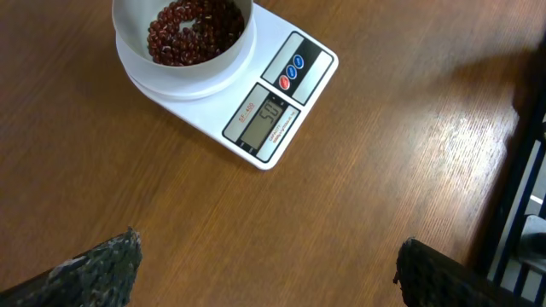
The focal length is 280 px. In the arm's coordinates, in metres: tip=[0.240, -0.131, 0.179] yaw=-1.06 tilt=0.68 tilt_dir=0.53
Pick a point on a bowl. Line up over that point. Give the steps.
Bowl: at (184, 38)
Going straight down, the gripper lands at: (274, 228)
Offset right in the picture ≈ -0.090 m
Offset up in the picture ≈ 0.181 m
Picture right, in the arm's axes = (cos(yaw), sin(yaw)) = (cos(-1.06), sin(-1.06)) = (0.489, -0.872)
Picture up, in the arm's axes = (-sin(yaw), cos(yaw)) = (0.872, 0.489)
Move = offset right × picture right + offset up × picture up = -0.090 × (0.489, -0.872) + 0.181 × (0.872, 0.489) = (0.114, 0.167) m
Goal = tip + move = (0.240, -0.131) + (0.114, 0.167) = (0.354, 0.036) m
Length of the move = √(0.114² + 0.167²) = 0.202 m
Lined up before the move (within 0.02 m)? 0.202 ≥ 0.02, so no
